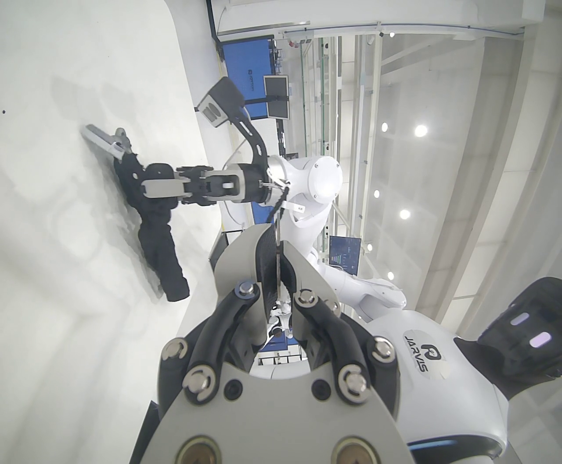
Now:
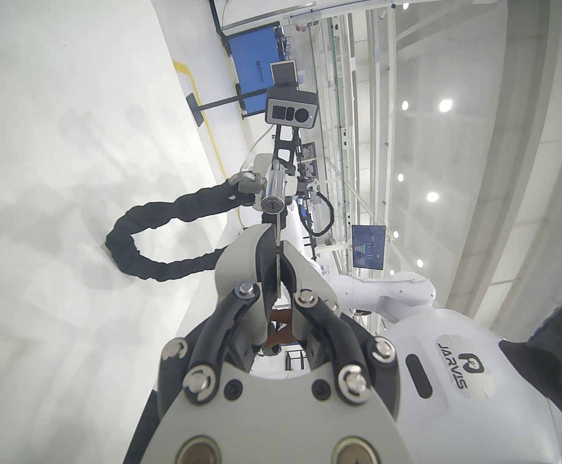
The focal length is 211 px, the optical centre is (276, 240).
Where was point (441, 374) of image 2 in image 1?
[407, 360]
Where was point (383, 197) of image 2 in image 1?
[360, 211]
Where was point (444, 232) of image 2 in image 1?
[414, 247]
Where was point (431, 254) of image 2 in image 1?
[401, 268]
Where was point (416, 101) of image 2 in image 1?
[395, 124]
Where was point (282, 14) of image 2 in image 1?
[277, 28]
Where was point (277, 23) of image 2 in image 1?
[272, 36]
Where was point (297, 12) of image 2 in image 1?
[292, 28]
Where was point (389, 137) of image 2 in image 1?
[368, 156]
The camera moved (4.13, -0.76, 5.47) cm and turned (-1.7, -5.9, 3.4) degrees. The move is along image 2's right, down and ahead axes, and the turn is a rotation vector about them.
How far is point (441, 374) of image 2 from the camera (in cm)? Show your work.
Same point in image 1: (407, 360)
Lens distortion: too large to triangulate
Depth ~ 30.2 cm
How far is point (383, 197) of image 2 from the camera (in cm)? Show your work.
Same point in image 1: (360, 211)
Lens distortion: small
Corrected for the turn = (360, 211) rotated by (1.7, 5.9, -3.4) degrees = (385, 197)
Shift in x = 385 - 383 = 2 px, too small to triangulate
Depth ~ 478.7 cm
